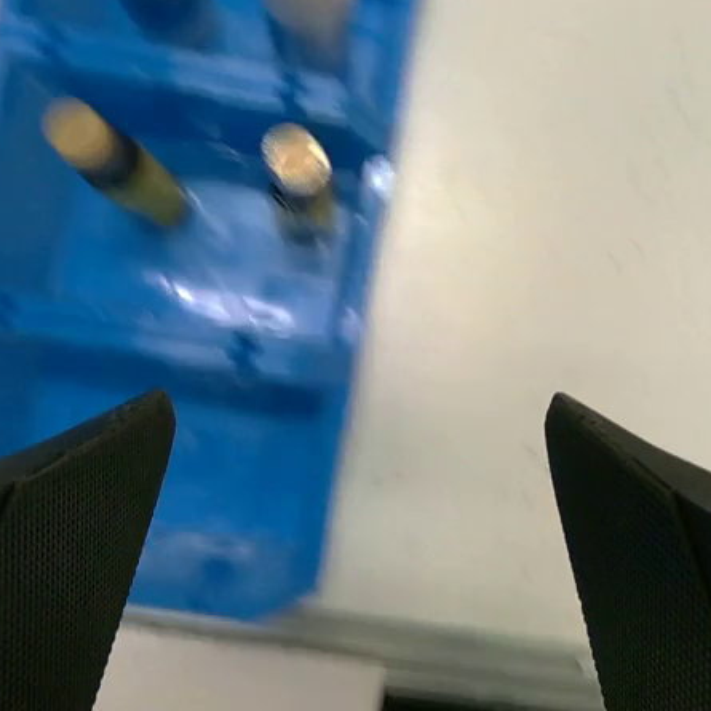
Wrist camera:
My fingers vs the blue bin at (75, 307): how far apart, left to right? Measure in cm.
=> 16 left
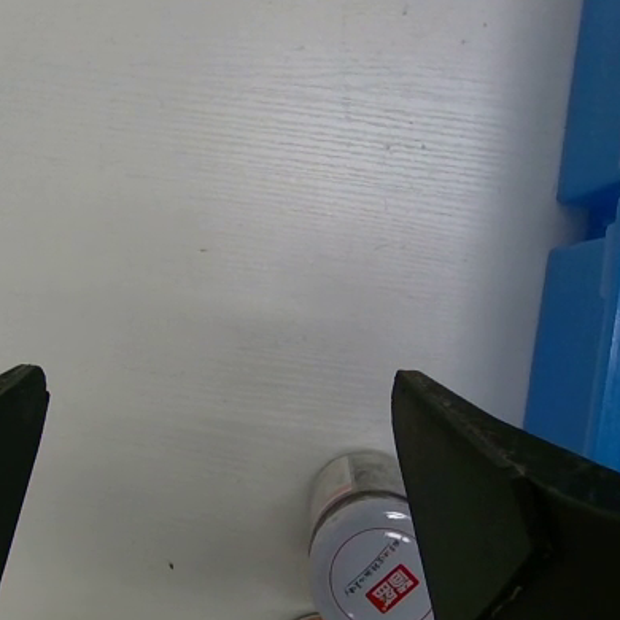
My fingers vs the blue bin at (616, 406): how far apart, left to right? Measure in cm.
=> 14 right
